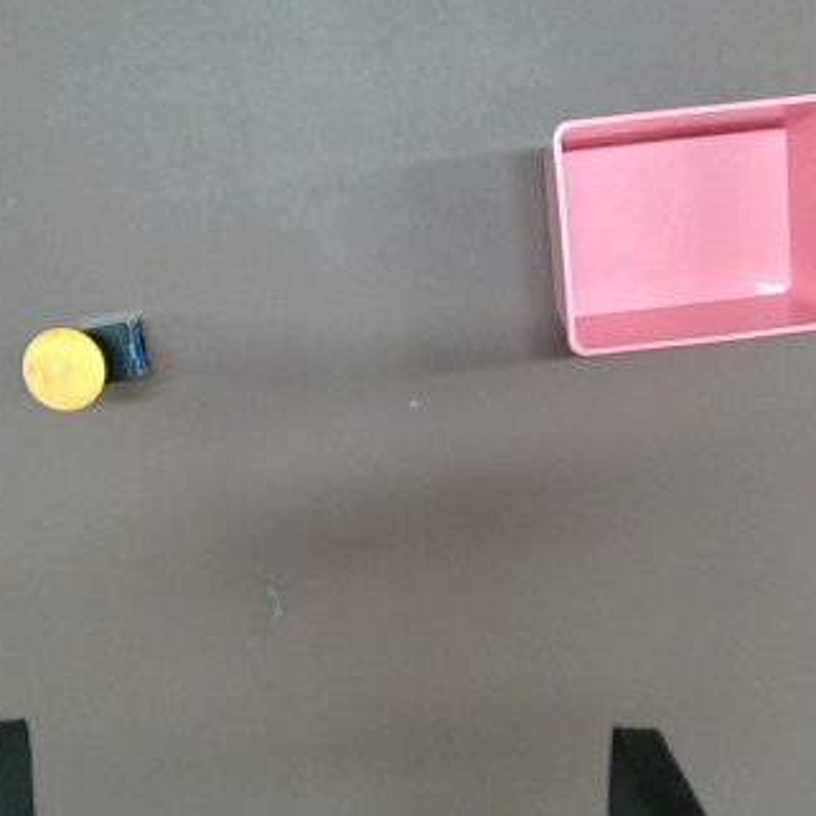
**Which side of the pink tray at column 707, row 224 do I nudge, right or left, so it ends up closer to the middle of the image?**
Right

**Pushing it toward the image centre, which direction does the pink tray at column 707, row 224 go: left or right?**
Left

